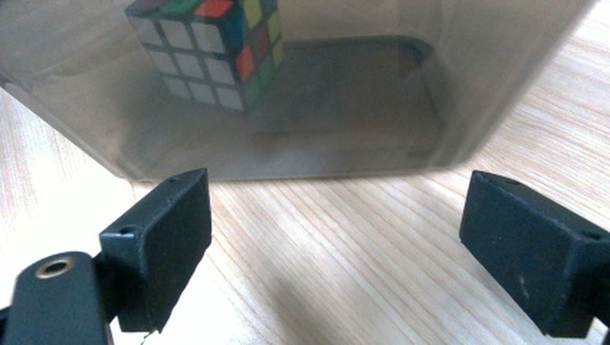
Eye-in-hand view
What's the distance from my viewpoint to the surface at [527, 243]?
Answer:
7.3 cm
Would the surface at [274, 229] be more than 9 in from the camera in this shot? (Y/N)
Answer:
N
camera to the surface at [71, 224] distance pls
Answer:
15.4 cm
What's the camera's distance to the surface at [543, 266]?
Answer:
6.8 cm
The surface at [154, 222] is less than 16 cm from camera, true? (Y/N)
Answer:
Y
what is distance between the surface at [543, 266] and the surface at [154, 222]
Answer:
8.5 cm
